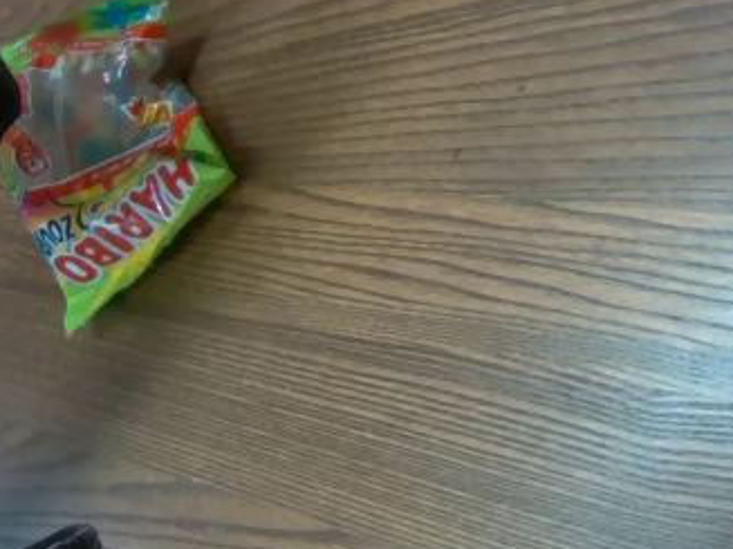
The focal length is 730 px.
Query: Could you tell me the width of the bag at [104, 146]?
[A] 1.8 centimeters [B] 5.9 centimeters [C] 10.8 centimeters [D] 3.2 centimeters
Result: [C] 10.8 centimeters
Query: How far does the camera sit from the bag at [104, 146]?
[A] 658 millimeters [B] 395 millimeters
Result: [B] 395 millimeters
